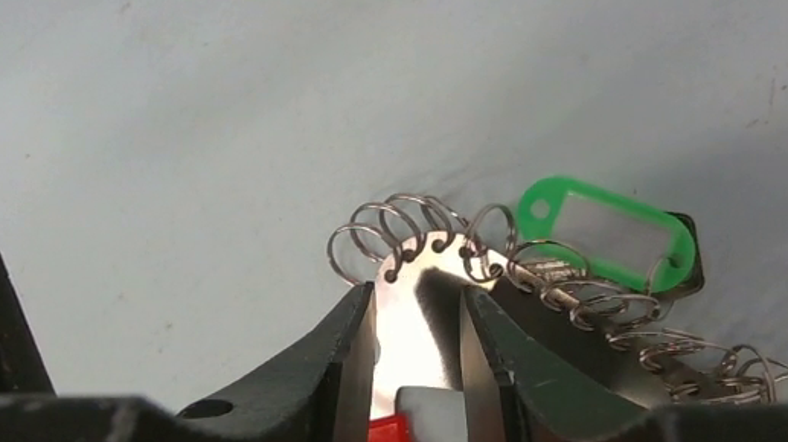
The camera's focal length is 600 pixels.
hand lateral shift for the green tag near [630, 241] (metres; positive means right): 0.059
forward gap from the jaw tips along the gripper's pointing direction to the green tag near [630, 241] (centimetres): 2.1
